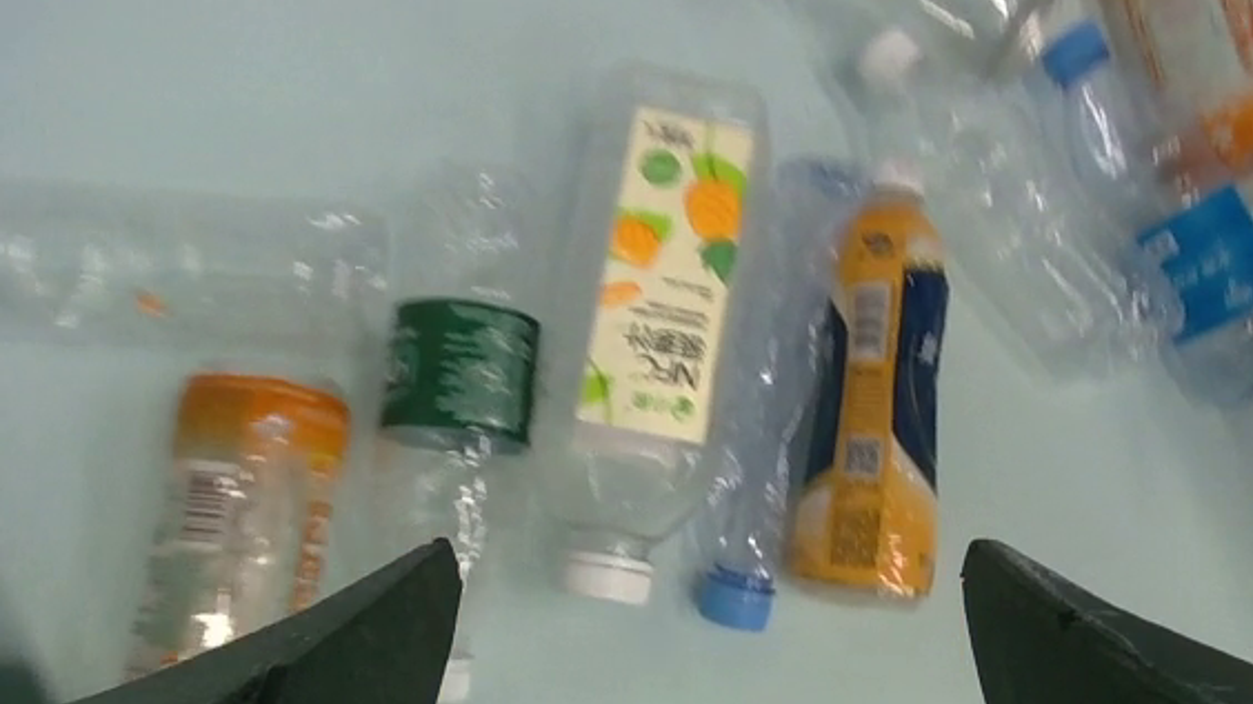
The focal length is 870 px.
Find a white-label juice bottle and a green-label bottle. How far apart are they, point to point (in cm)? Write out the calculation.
White-label juice bottle: pixel (660, 289), depth ≈ 34.7 cm
Green-label bottle: pixel (460, 374), depth ≈ 34.8 cm
Difference across the image ≈ 8.7 cm
Depth difference = 34.8 − 34.7 = 0.1 cm
Distance = √(difference across the image² + depth difference²) = √(8.7² + 0.1²) = 8.7 cm
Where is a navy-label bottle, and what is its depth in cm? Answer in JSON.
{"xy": [871, 423], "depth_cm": 38.4}
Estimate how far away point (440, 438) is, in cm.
35.0
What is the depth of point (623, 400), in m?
0.34
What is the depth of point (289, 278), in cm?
34.8
